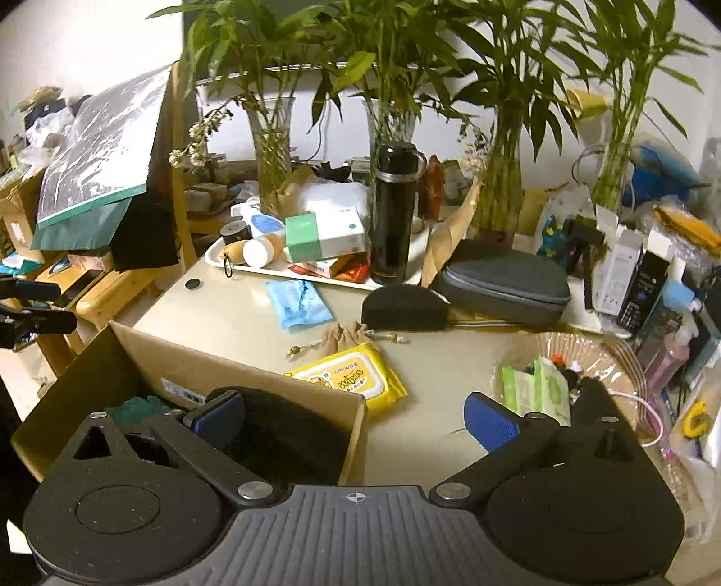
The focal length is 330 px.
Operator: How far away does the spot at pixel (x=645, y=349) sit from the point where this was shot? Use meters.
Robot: 0.39m
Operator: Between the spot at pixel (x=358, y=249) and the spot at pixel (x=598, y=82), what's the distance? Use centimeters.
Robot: 98cm
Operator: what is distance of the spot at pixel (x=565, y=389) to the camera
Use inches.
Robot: 15in
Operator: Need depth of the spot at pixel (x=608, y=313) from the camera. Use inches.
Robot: 20in
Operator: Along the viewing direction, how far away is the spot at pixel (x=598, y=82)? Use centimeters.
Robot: 67cm
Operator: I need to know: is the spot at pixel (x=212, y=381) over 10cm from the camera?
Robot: yes
